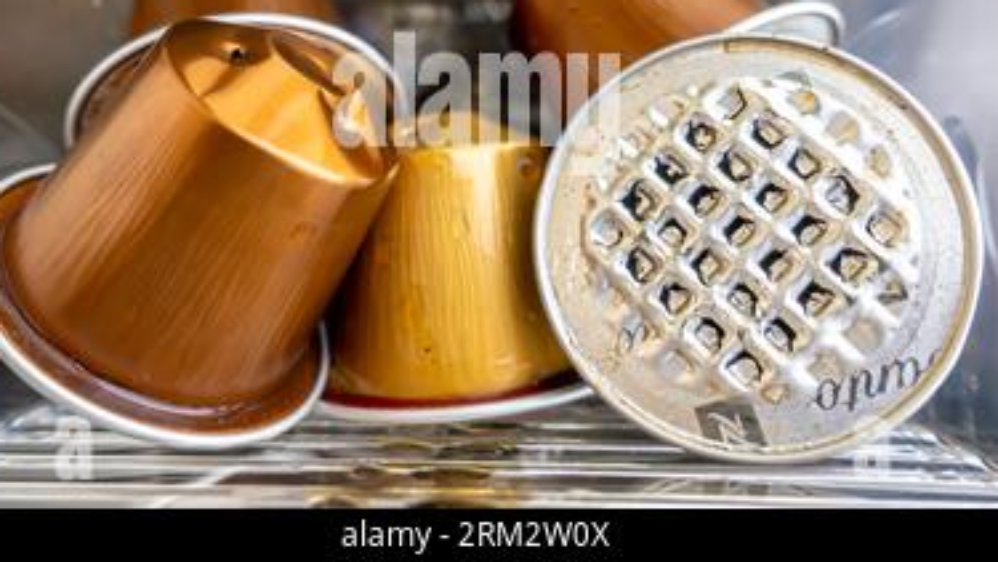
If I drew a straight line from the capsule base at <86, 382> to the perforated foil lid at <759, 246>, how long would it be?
approx. 5.8 centimeters
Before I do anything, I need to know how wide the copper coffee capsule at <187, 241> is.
approx. 3.7 centimeters
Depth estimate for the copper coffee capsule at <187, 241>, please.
approx. 13.7 centimeters
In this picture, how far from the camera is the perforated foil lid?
approx. 14.6 centimeters
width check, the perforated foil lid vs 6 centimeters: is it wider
nope
